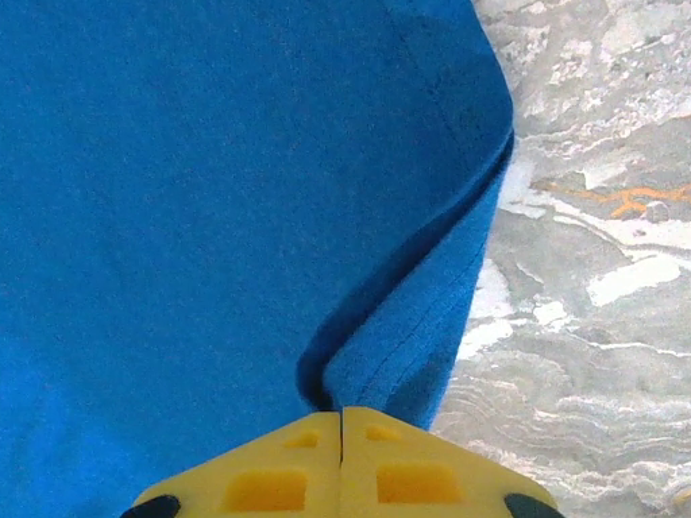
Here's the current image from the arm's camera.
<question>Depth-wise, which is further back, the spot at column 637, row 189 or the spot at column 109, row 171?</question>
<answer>The spot at column 109, row 171</answer>
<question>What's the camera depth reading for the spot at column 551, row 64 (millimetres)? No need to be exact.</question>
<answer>128 mm</answer>
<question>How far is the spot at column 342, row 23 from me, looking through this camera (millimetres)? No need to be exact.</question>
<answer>134 mm</answer>
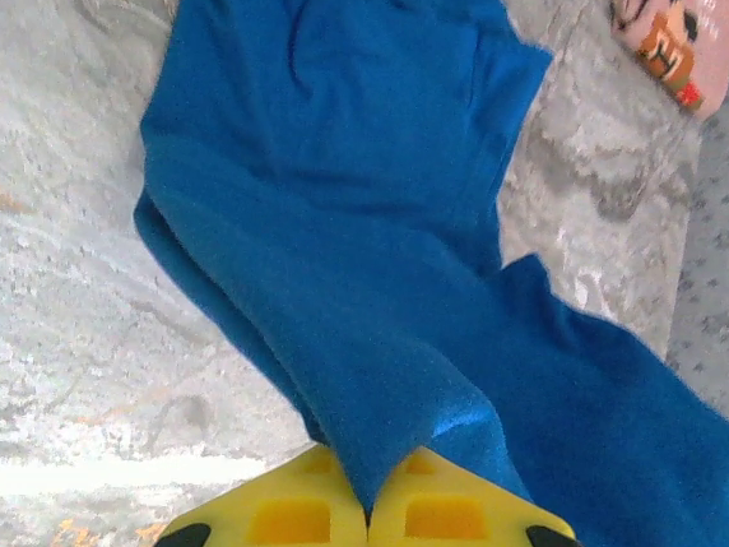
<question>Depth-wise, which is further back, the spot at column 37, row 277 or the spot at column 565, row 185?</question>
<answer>The spot at column 565, row 185</answer>
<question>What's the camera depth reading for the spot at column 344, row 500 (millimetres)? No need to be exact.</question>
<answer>68 mm</answer>
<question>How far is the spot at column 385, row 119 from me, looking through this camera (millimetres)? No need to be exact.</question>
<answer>320 mm</answer>
